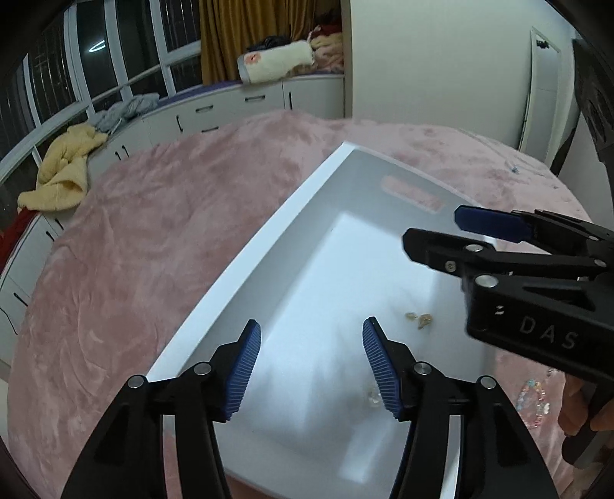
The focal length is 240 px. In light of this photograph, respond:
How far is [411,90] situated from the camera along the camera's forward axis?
0.85 metres

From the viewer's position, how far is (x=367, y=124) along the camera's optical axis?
563 millimetres

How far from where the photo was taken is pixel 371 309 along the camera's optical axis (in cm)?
23.5

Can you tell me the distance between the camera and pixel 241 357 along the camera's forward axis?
0.276 ft

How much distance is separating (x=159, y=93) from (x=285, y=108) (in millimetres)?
1436

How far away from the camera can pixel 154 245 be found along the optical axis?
12.93 inches

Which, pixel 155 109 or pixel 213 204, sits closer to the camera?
pixel 213 204

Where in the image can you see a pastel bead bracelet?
(535, 399)

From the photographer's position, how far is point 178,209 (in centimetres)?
35.8

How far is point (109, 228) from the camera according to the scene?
14.74 inches

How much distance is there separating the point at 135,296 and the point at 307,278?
0.25 metres

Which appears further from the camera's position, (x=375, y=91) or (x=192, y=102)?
(x=192, y=102)

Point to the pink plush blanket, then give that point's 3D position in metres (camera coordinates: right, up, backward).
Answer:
(154, 238), at (-0.266, 0.045, -0.339)

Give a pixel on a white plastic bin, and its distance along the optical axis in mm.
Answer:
(246,250), 140 mm

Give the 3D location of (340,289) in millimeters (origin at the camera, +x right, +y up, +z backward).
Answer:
(33, -26, -246)

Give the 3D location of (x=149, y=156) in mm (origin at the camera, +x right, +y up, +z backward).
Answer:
(-482, 328, -534)

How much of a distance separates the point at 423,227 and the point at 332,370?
0.20 m

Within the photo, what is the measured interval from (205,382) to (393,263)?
249 mm

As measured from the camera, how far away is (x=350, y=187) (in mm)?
270
